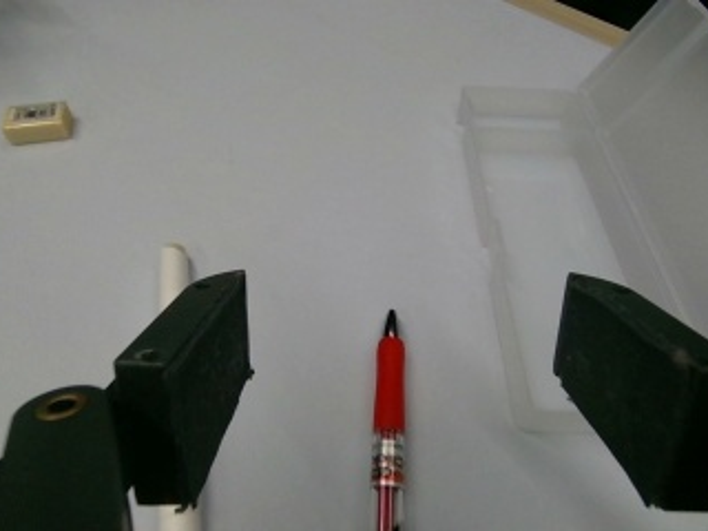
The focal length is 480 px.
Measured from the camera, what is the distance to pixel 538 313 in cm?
21.3

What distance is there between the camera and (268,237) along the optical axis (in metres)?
0.24

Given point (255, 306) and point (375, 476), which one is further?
point (255, 306)

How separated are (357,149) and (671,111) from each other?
16.1cm

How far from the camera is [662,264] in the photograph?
0.753 feet

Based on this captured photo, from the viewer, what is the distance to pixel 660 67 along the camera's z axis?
0.25 m

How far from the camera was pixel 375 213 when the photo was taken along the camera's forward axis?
24.8 cm

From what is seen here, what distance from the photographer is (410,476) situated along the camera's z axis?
0.553ft

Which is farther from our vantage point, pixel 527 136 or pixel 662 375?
pixel 527 136

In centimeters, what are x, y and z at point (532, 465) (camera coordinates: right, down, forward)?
(6.4, 7.2, 17.2)

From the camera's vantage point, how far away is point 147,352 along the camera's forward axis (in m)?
0.07

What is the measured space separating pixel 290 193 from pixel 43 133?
0.15 meters

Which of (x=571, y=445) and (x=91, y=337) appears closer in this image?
(x=571, y=445)

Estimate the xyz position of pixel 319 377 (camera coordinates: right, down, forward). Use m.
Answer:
(-0.014, 0.045, 0.191)

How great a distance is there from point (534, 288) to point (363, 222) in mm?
88

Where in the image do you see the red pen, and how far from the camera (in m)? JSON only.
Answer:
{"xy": [388, 410], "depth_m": 0.172}

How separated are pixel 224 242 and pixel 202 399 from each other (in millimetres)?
166

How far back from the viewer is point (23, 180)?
258mm
